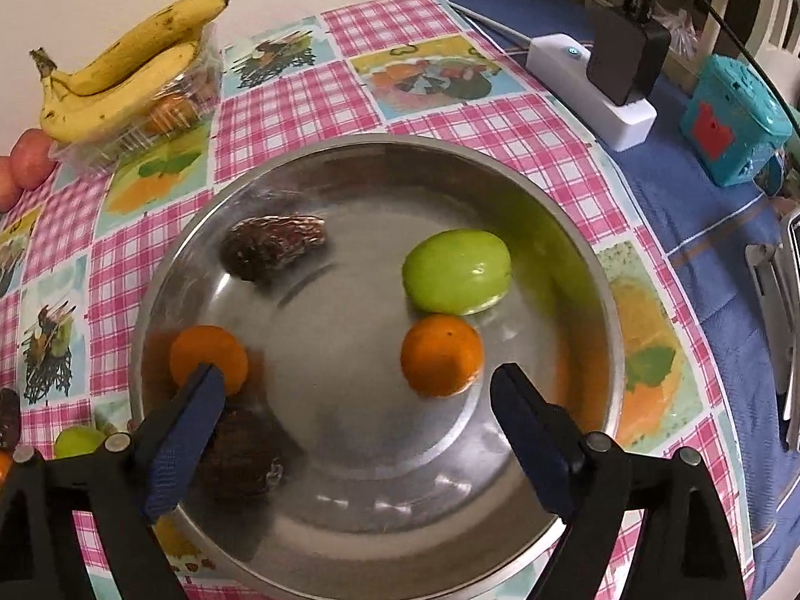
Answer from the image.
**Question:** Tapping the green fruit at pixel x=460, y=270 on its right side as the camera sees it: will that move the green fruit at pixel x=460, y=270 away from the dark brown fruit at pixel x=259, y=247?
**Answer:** no

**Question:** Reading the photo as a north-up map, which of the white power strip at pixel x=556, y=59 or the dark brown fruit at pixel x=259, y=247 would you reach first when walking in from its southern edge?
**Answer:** the dark brown fruit

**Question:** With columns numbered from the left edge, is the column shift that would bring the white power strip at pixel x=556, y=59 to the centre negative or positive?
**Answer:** negative

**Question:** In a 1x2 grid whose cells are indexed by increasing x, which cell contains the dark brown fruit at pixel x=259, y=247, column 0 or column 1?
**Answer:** column 0

